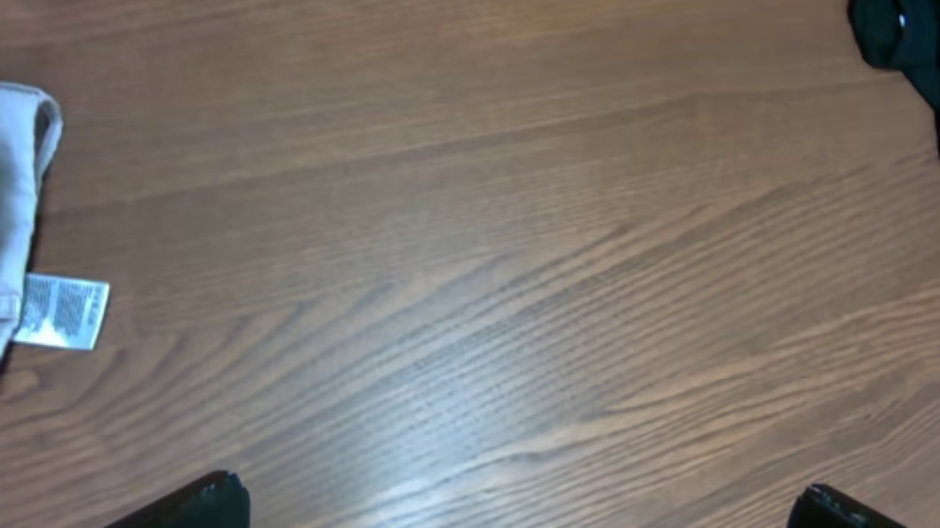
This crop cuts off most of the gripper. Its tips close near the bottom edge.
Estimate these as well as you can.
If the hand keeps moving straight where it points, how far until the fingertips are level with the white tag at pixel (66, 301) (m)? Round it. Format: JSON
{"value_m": 0.20}
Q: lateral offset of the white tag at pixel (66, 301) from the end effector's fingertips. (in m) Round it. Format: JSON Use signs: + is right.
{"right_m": -0.24}
